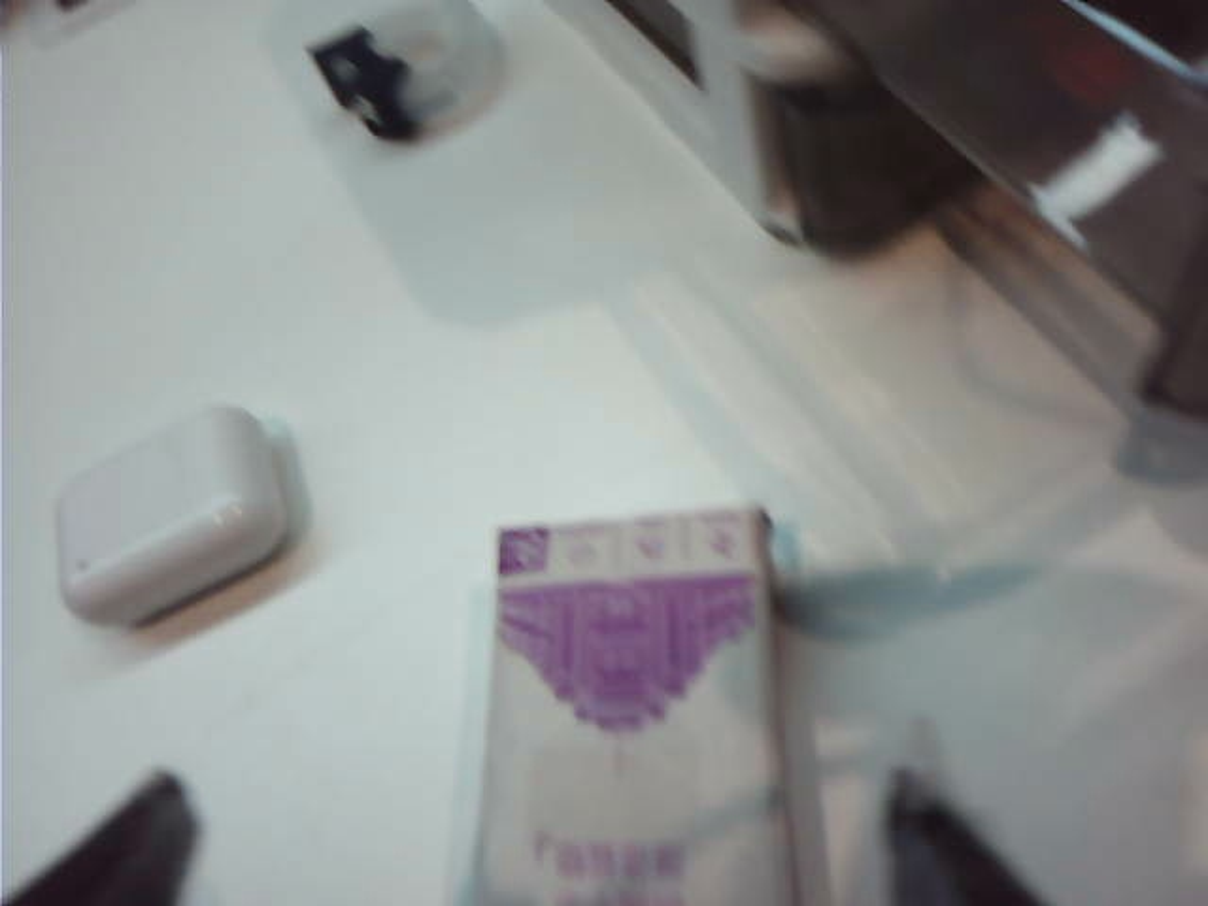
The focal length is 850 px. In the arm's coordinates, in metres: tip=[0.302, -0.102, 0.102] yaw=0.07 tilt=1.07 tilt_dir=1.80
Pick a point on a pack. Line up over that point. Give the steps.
Pack: at (640, 738)
Spot straight below the gripper: (639, 852)
Error right in the picture ≈ 0.000 m
Error up in the picture ≈ 0.017 m
Picture right, in the arm's axes = (cos(yaw), sin(yaw)) = (cos(0.07), sin(0.07)) = (0.998, 0.070)
Picture up, in the arm's axes = (-sin(yaw), cos(yaw)) = (-0.070, 0.998)
Move = error right × picture right + error up × picture up = 0.000 × (0.998, 0.070) + 0.017 × (-0.070, 0.998) = (-0.001, 0.017) m
Goal = tip + move = (0.302, -0.102) + (-0.001, 0.017) = (0.301, -0.085) m
Length of the move = √((-0.001)² + 0.017²) = 0.017 m
Lined up to begin with (within 0.02 m)? 0.017 < 0.02, so yes
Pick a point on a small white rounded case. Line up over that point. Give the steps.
Small white rounded case: at (176, 512)
Spot straight below the gripper: (639, 852)
Error right in the picture ≈ -0.111 m
Error up in the picture ≈ 0.073 m
Picture right, in the arm's axes = (cos(yaw), sin(yaw)) = (cos(0.07), sin(0.07)) = (0.998, 0.070)
Picture up, in the arm's axes = (-sin(yaw), cos(yaw)) = (-0.070, 0.998)
Move = error right × picture right + error up × picture up = -0.111 × (0.998, 0.070) + 0.073 × (-0.070, 0.998) = (-0.116, 0.065) m
Goal = tip + move = (0.302, -0.102) + (-0.116, 0.065) = (0.186, -0.037) m
Length of the move = √((-0.116)² + 0.065²) = 0.133 m
Lined up to begin with (within 0.02 m)? 0.133 ≥ 0.02, so no
